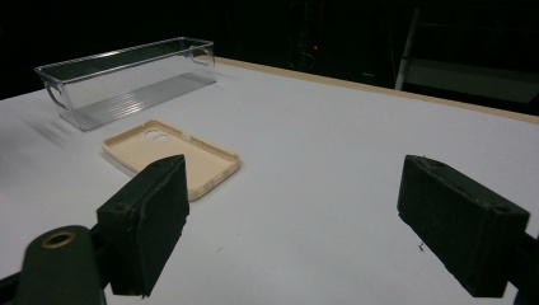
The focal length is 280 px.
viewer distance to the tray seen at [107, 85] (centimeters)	37.6
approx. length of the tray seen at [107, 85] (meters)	0.257
